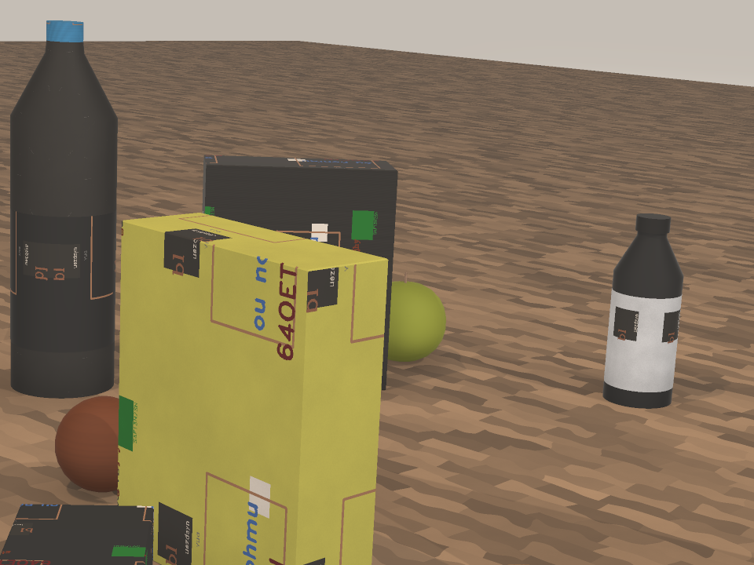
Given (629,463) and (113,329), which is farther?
(113,329)

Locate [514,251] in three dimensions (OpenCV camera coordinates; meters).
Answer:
(0.188, -0.042, 1.988)

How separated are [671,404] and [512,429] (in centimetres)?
18.0

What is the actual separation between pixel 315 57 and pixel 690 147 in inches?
108.30

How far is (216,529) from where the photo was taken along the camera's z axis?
33.79 inches

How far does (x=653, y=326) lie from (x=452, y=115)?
2582 millimetres

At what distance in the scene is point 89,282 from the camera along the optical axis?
1.218 meters

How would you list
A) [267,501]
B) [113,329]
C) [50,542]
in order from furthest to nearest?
[113,329] > [267,501] > [50,542]

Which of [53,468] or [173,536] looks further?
[53,468]

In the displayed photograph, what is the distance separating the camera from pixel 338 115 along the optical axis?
365.8 centimetres

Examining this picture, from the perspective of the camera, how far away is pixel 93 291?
48.14 inches

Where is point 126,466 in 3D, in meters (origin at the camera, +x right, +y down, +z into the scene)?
(-0.158, 0.116, 0.918)

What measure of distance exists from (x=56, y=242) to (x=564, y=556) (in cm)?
50.6

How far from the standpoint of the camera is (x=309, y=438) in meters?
0.799

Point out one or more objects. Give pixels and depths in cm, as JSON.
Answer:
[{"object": "box", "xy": [249, 391], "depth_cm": 82.2}, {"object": "ball", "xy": [90, 444], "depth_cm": 98.6}]

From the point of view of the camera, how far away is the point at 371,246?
1271 millimetres

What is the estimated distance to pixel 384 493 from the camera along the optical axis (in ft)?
3.432

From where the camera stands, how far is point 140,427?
902 millimetres
